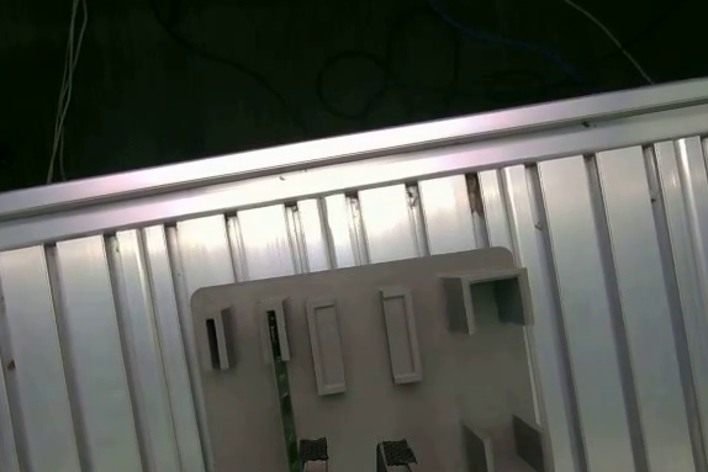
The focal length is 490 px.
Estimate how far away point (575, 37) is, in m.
1.143
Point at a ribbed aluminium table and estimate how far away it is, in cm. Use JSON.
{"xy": [78, 340], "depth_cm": 31.8}
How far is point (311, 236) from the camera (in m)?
0.318
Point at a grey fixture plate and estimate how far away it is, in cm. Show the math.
Pixel: (362, 280)
Edge pixels: (209, 434), (530, 391)
Size in the image = sqrt((530 - 209)^2 + (434 - 391)^2) = 324 px
Real size: about 20.7 cm
Depth = focal length * real size / size in the image = 490 * 20.7 / 324 = 31.3 cm
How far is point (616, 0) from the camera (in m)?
1.147
